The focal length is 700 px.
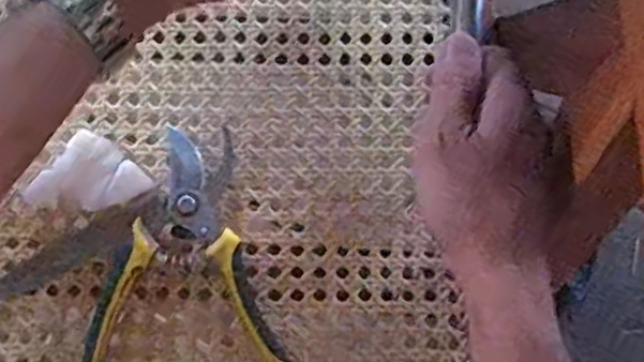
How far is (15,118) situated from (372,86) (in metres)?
0.252

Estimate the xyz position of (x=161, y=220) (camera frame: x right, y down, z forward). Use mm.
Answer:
(-109, 26, 479)

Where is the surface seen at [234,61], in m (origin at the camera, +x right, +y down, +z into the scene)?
(-0.064, -0.087, 0.507)

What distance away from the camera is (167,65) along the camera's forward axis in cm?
50.5

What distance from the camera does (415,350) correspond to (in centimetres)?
47.3

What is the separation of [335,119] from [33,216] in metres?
0.220

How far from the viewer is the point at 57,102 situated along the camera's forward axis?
35.1 centimetres

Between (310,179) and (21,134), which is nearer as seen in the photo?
(21,134)

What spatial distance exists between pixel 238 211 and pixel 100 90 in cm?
13.4

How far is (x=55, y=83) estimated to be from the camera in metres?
0.344

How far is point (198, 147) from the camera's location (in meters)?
0.492

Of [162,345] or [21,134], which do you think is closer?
[21,134]

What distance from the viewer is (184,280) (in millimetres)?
478

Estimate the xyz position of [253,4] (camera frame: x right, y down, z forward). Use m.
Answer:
(-0.050, -0.130, 0.511)

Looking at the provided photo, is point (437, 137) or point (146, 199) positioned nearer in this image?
point (437, 137)

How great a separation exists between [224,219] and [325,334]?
103mm

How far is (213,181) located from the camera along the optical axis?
0.486 metres

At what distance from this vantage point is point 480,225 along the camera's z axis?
1.142ft

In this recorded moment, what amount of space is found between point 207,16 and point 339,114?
0.398ft

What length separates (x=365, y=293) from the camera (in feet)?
1.576

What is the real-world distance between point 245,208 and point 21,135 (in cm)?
17.6
